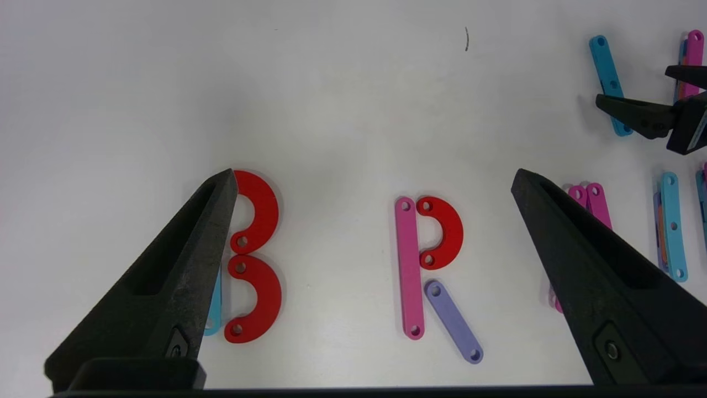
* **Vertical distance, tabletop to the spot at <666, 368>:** 27 centimeters
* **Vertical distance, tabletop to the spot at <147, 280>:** 24 centimeters
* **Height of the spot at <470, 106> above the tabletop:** 0 centimeters
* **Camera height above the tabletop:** 33 centimeters
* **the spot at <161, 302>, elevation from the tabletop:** 24 centimeters
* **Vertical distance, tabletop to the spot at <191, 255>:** 23 centimeters
